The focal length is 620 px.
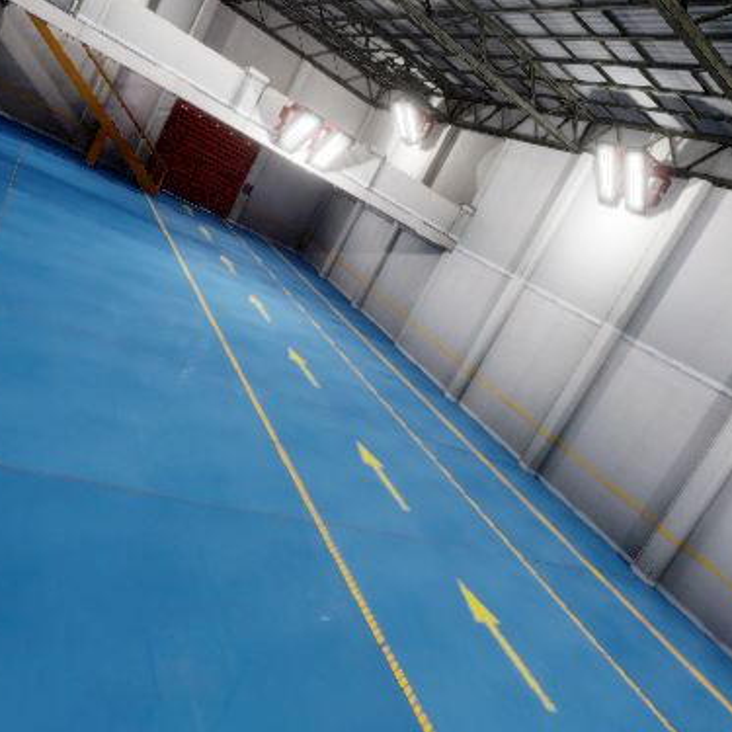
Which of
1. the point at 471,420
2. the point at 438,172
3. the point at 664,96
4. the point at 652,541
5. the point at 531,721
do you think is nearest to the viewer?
the point at 531,721

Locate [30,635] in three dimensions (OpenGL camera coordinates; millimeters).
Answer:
(-2299, -1875, -4703)

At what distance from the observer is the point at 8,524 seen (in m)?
5.61

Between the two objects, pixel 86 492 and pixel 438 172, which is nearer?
pixel 86 492

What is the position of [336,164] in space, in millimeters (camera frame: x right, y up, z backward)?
(-747, 5855, -18301)

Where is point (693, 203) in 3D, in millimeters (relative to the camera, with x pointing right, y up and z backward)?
(7552, 3722, -13470)

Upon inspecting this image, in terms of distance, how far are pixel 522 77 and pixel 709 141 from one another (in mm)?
5943

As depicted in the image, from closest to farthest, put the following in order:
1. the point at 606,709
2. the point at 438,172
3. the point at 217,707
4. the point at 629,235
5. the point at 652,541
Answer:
the point at 217,707 → the point at 606,709 → the point at 652,541 → the point at 629,235 → the point at 438,172

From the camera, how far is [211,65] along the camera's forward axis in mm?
16127

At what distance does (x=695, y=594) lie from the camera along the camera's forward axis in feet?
36.6

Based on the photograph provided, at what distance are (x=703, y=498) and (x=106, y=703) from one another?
1073 cm

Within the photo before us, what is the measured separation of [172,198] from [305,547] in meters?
23.7

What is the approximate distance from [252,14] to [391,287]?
13366mm

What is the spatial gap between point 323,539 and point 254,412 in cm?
320

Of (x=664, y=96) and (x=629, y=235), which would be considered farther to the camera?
(x=629, y=235)

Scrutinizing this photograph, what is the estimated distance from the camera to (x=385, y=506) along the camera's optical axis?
30.9 ft

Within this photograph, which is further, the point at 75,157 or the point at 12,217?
the point at 75,157

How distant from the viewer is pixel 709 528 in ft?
37.1

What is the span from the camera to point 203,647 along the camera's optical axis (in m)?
5.30

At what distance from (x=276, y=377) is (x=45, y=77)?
1990 centimetres

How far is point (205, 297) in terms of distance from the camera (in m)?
15.4

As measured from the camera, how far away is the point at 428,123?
25.5 meters

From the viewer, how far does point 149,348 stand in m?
10.7
